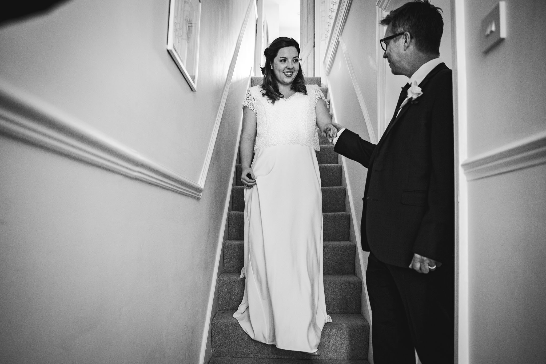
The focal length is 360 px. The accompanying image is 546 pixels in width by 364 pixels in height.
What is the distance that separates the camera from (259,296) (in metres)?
2.04

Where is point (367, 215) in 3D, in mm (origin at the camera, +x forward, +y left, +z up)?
(1396, -369, -130)

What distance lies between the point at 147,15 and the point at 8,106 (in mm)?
702

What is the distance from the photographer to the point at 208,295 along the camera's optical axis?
2.01m

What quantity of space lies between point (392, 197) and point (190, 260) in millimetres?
924

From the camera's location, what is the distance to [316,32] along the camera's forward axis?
566cm

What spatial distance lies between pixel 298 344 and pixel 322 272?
1.37 ft

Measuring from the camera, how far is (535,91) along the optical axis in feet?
2.57

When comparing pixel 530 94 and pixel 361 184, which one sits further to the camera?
pixel 361 184

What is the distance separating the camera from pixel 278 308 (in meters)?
1.94

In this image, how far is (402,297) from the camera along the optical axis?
130cm

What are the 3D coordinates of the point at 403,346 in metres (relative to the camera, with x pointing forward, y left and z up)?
(1.44, -0.53, -0.66)

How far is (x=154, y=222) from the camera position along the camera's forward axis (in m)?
1.19

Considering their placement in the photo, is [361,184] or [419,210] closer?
[419,210]

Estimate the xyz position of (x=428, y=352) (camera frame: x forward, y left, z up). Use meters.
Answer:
(1.21, -0.52, -0.58)

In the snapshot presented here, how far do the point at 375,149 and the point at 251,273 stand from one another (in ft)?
3.51

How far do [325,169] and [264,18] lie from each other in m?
5.44

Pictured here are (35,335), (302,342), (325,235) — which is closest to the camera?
(35,335)

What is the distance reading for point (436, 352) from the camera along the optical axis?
1202 millimetres

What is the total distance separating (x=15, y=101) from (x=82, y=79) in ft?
0.72

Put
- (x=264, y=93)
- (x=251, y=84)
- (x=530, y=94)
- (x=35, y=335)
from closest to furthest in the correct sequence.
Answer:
(x=35, y=335) < (x=530, y=94) < (x=264, y=93) < (x=251, y=84)

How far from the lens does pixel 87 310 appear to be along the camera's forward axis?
2.56 feet

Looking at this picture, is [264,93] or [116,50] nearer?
[116,50]
